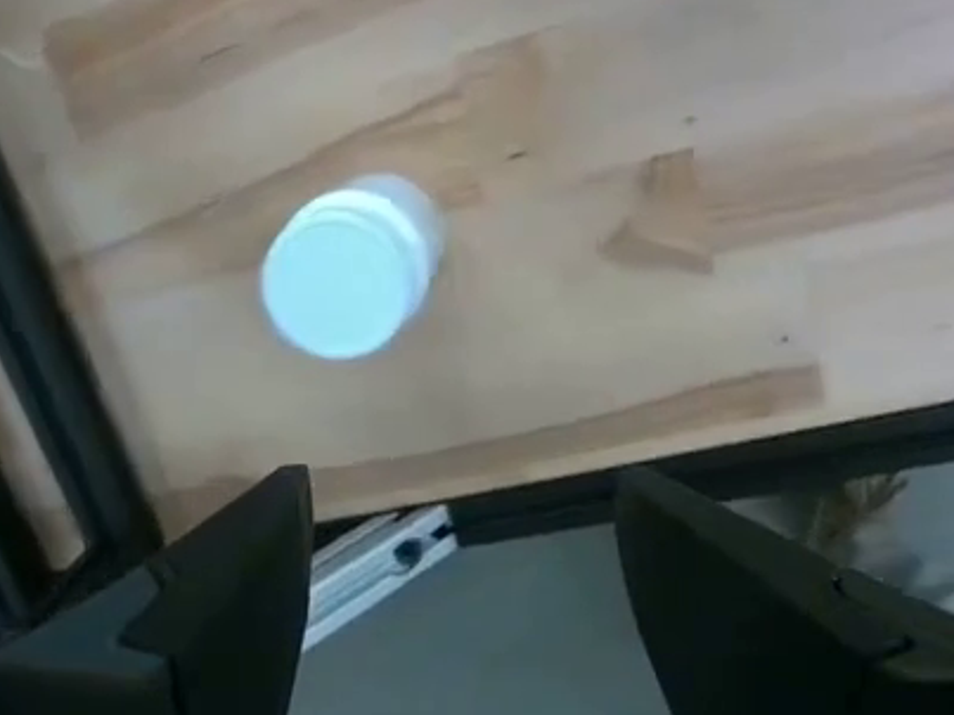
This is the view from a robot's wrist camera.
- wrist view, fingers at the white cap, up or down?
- up
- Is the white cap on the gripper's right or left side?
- left
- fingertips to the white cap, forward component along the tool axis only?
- 0.076 metres
